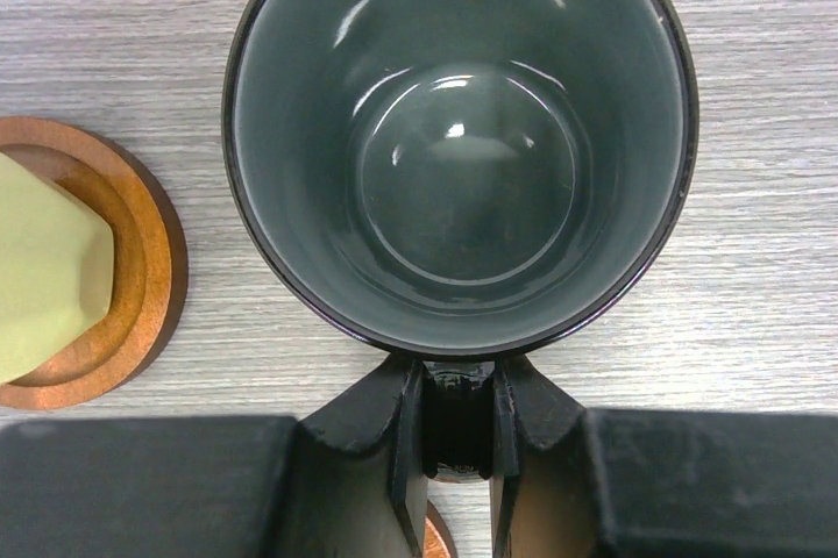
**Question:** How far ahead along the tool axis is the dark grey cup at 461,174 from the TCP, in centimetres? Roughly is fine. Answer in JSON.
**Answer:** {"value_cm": 5}

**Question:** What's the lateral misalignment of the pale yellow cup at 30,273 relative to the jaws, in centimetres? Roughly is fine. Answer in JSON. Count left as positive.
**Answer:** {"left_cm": 12}

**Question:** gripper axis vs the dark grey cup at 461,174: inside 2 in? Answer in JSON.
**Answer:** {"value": true}

